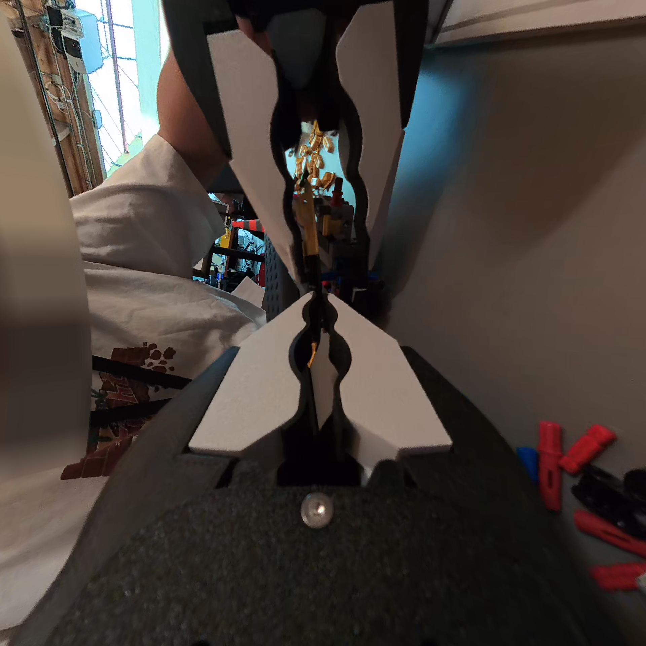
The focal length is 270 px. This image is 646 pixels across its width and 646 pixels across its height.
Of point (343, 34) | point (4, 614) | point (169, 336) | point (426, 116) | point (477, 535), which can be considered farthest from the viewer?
point (169, 336)

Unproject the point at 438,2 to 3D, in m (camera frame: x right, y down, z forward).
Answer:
(0.061, -0.167, 0.141)

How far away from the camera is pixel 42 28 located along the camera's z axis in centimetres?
327.6

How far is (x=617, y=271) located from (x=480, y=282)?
0.133 ft

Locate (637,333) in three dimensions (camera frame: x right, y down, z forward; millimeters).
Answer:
(79, 3, 68)

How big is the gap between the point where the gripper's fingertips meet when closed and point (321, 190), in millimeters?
212

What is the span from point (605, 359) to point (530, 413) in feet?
0.084

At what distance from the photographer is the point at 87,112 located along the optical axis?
399.5 cm

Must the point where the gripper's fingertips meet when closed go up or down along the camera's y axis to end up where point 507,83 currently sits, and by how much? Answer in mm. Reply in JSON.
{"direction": "up", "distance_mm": 82}

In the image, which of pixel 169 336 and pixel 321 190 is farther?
pixel 169 336

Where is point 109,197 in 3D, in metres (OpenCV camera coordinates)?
(-0.285, -0.168, 0.363)

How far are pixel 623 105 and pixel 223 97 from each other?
0.132 m

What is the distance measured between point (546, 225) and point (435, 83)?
12.0 cm

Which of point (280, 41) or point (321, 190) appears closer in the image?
point (280, 41)

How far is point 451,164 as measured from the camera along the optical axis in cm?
13.3

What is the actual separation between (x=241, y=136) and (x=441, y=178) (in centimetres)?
9.8

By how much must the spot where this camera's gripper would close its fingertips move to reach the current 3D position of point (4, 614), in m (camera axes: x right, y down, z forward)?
(-0.247, 0.242, 0.059)

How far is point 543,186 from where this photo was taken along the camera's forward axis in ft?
0.305

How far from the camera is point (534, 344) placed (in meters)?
0.089

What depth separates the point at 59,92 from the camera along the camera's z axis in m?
3.712

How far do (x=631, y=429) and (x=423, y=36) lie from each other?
0.147m

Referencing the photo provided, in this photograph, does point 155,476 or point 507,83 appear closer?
point 155,476

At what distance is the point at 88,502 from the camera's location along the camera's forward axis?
254 millimetres

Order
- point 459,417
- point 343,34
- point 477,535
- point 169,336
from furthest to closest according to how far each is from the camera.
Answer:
point 169,336 → point 343,34 → point 459,417 → point 477,535

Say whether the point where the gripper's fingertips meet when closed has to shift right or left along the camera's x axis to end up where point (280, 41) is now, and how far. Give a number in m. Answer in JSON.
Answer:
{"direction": "left", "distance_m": 0.018}

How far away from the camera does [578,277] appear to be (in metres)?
0.080

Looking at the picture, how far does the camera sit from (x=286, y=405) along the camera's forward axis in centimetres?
7.4
